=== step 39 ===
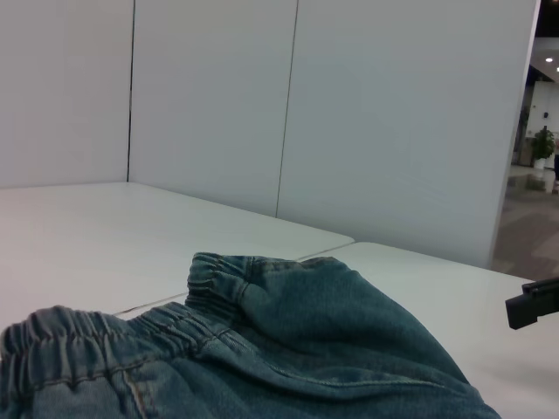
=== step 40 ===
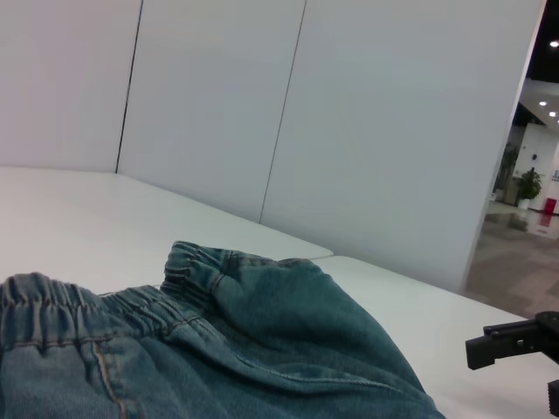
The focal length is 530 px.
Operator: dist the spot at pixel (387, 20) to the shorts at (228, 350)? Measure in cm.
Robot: 72.5 cm
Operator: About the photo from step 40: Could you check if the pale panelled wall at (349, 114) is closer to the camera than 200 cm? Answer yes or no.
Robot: yes
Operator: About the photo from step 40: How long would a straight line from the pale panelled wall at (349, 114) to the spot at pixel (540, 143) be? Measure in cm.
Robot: 369.5 cm
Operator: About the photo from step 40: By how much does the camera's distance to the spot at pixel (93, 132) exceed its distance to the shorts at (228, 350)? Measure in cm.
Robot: 79.8 cm
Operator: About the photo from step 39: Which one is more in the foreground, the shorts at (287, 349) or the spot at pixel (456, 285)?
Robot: the shorts at (287, 349)
